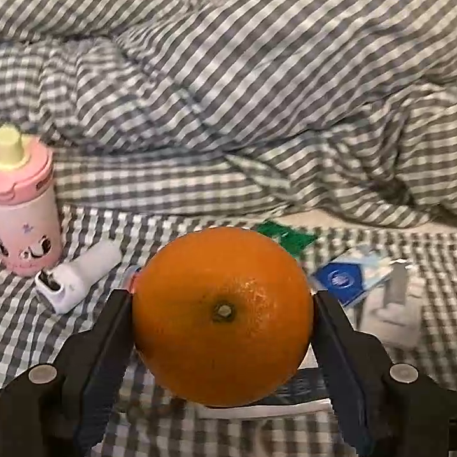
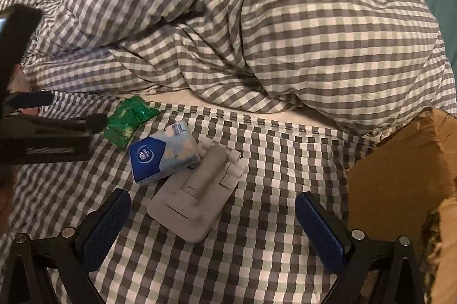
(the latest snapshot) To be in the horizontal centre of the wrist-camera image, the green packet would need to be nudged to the right.
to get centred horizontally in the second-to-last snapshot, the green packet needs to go left.
